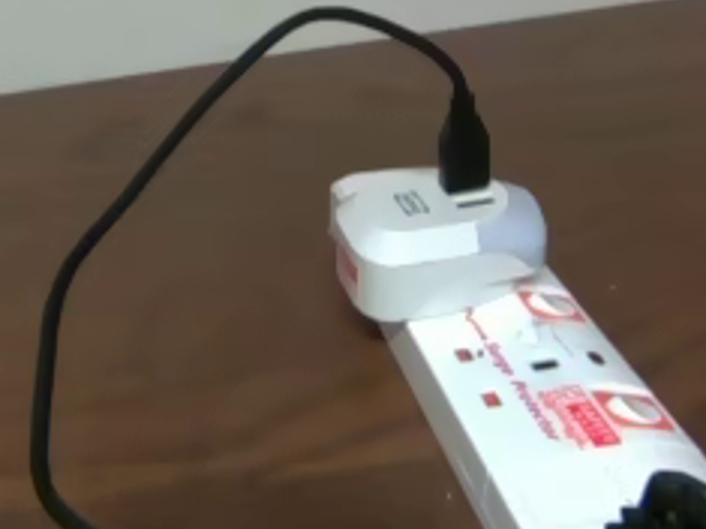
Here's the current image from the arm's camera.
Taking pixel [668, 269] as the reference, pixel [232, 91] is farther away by 14.4 cm.
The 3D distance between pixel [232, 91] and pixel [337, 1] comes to 9.7 cm.
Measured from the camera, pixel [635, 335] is 38.1 cm away.
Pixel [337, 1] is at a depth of 60.4 cm.
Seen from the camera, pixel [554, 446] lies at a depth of 29.9 cm.
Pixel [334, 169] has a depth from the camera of 48.3 cm.
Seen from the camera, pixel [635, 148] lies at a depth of 49.2 cm.
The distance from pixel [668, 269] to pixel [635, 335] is 4.5 cm.
